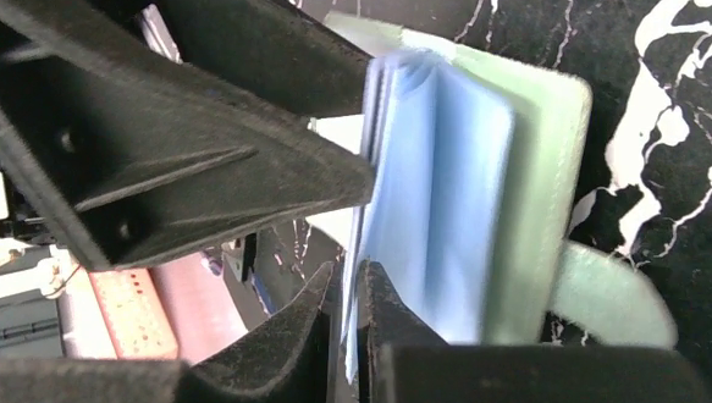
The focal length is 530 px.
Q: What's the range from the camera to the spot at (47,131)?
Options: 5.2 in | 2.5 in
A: 5.2 in
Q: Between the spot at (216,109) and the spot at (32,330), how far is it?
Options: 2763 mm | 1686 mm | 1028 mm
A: 2763 mm
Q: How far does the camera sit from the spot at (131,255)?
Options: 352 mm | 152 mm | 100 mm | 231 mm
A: 152 mm
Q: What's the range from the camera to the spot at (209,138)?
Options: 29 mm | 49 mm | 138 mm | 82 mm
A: 138 mm
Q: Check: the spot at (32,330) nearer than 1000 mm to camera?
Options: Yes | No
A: No
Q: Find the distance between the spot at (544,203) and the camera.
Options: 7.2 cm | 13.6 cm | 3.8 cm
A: 13.6 cm
